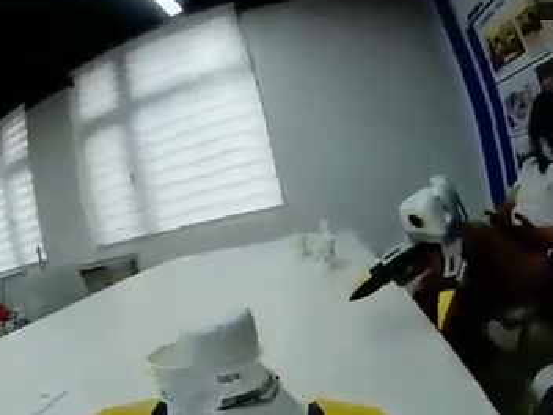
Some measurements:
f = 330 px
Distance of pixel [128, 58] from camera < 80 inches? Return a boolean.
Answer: False
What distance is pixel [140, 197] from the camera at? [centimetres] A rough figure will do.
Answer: The depth is 261 centimetres.
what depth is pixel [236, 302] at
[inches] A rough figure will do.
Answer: Roughly 30 inches.
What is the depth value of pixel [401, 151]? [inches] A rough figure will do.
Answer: I'd estimate 92 inches.
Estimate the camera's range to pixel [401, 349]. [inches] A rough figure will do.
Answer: That's 15 inches.
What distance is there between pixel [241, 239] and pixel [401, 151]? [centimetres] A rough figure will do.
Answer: Somewhere around 139 centimetres.
